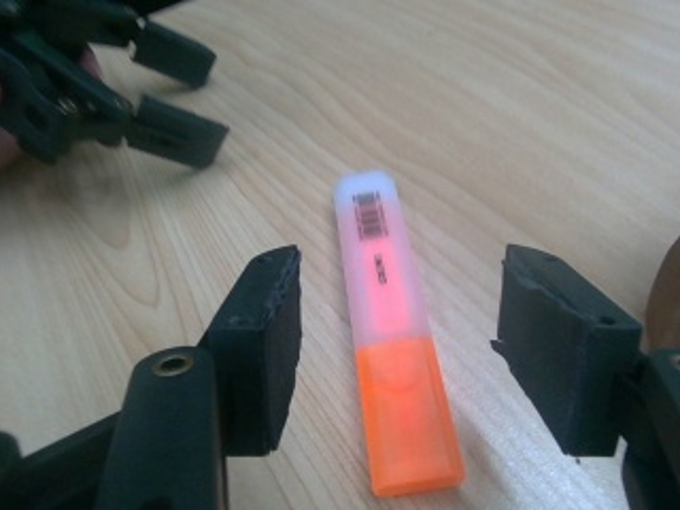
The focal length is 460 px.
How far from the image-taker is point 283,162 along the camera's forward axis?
0.222 metres

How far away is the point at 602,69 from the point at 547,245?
0.126 metres

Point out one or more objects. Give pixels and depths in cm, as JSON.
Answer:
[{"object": "highlighter", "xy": [387, 319], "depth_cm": 14.3}]

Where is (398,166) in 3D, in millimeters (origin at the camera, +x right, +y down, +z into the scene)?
(27, -40, 208)

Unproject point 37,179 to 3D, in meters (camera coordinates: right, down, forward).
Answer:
(-0.156, -0.039, 0.244)

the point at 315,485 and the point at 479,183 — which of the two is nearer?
the point at 315,485

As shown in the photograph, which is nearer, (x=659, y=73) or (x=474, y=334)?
(x=474, y=334)

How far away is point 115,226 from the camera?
0.212m

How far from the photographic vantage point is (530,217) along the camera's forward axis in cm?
17.7

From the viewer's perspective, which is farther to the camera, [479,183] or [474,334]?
[479,183]

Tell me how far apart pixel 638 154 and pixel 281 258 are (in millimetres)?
173

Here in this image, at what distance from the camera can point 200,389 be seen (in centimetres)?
6.4

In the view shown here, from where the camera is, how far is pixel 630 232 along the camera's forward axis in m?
0.166

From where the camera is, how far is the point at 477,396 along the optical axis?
13.8 centimetres

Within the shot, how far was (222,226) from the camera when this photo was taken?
201 mm

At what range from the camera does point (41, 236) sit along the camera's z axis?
0.215m

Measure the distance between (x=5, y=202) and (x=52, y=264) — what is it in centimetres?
6.2

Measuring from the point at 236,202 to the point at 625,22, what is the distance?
0.241 meters
